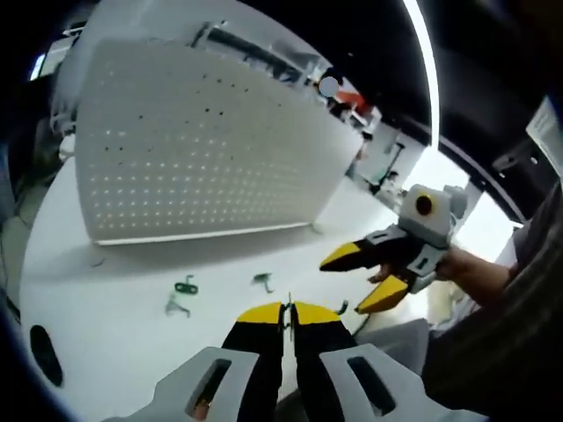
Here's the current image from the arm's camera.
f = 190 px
point (342, 125) camera range: 45 centimeters
point (171, 77) distance to camera: 17 centimeters
direct distance point (220, 294)–point (264, 208): 25 centimeters
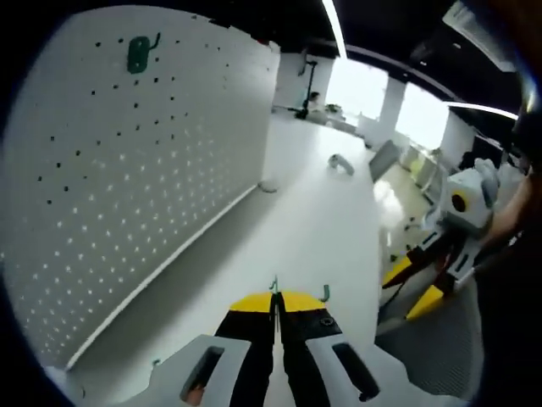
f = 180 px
point (228, 265) camera range: 30 centimeters
point (388, 309) distance to camera: 24 centimeters
direct distance point (201, 192)–point (378, 80): 577 centimeters
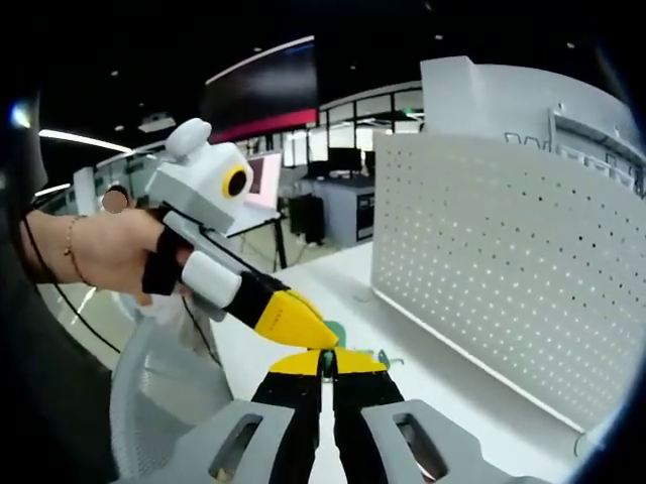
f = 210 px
point (353, 135) camera range: 407 centimeters
point (346, 136) distance to camera: 440 centimeters
direct distance point (353, 135)–point (340, 233): 270 centimeters
